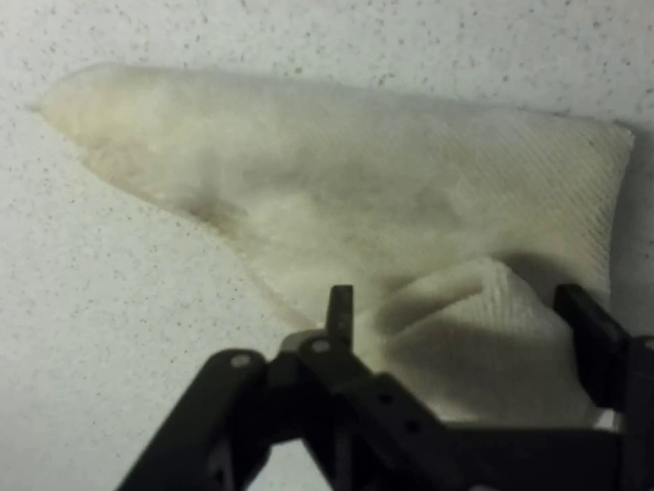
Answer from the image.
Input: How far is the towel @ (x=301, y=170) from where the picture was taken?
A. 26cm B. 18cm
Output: B
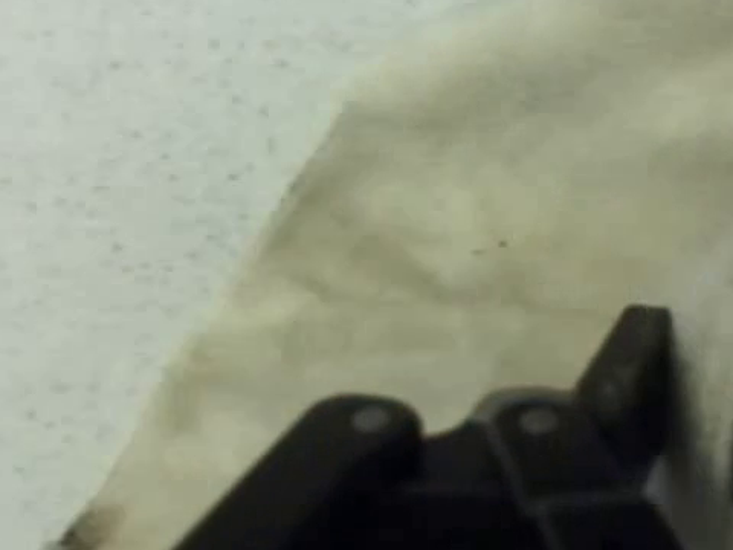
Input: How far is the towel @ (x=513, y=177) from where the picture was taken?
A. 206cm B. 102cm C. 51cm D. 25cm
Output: D
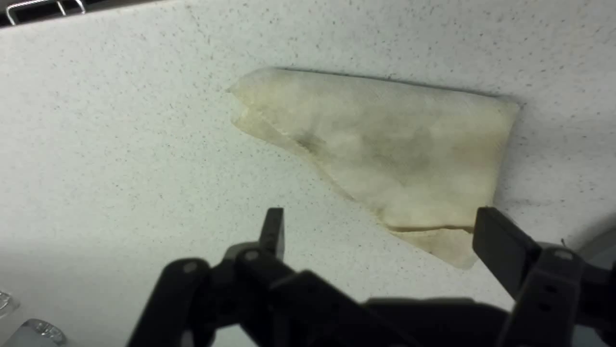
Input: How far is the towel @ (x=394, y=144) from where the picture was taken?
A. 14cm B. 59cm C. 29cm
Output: C
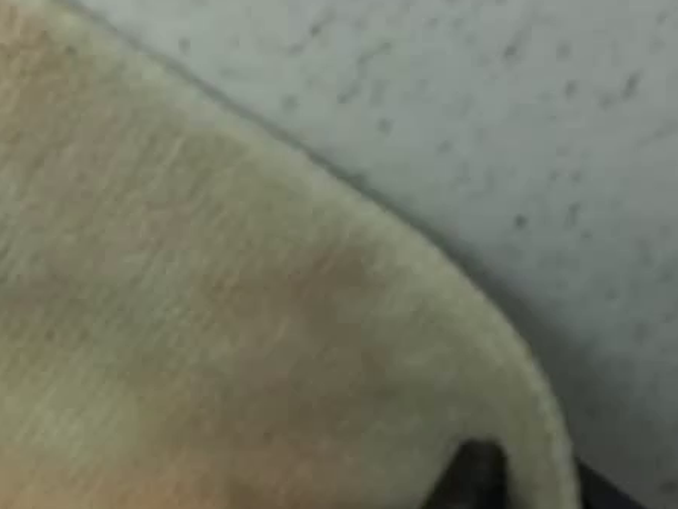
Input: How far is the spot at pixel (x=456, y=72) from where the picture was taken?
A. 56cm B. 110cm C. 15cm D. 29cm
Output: C
